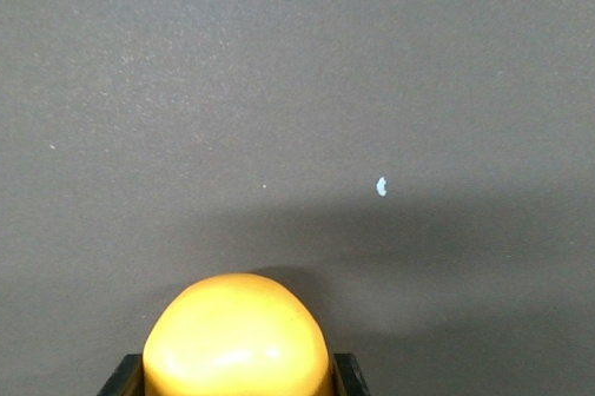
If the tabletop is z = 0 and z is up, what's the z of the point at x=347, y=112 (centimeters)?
Approx. 0.0 centimetres

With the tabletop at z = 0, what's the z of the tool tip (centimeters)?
Approx. 2.0 centimetres

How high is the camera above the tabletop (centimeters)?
Approx. 17.4 centimetres

